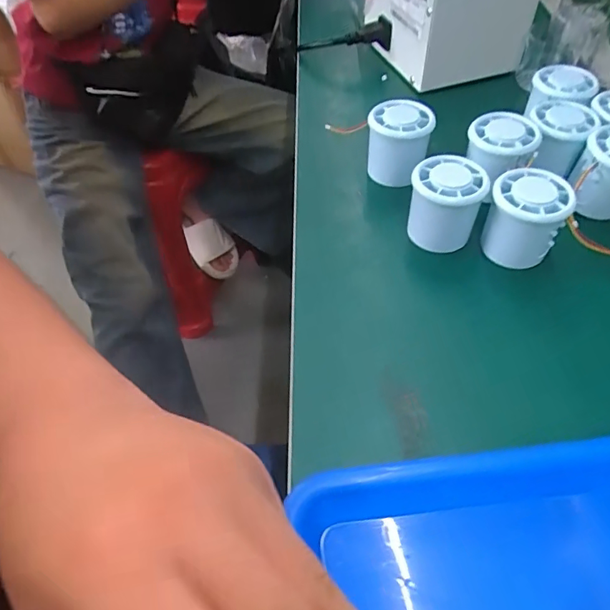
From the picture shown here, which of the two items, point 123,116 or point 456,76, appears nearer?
point 456,76

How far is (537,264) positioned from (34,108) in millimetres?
809

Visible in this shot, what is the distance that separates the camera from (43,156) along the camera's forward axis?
2.716ft

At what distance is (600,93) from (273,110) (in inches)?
22.64

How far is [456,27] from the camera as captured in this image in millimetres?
506

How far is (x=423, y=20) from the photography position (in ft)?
1.678

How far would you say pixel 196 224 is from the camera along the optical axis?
109.5 cm

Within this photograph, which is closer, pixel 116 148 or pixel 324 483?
pixel 324 483

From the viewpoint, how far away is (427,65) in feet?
1.754

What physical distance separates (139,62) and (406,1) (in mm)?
462

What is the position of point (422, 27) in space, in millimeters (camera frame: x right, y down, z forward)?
(125, -295, 519)

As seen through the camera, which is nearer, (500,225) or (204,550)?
(204,550)

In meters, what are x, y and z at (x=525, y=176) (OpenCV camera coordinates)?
(0.167, -0.097, 0.368)

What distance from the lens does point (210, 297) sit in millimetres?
1205

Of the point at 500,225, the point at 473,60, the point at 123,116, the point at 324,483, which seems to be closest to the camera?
the point at 324,483

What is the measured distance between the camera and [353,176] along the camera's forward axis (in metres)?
0.467

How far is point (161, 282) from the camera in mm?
929

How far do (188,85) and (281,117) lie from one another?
0.200m

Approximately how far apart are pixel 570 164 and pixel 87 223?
0.741 m

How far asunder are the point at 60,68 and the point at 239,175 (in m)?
0.338

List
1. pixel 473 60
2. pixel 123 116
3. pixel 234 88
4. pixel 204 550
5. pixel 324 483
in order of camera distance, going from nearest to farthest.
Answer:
pixel 204 550, pixel 324 483, pixel 473 60, pixel 123 116, pixel 234 88

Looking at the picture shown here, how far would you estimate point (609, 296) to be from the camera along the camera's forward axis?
1.235 ft

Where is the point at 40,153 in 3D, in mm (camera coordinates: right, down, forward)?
(-450, -257, 829)
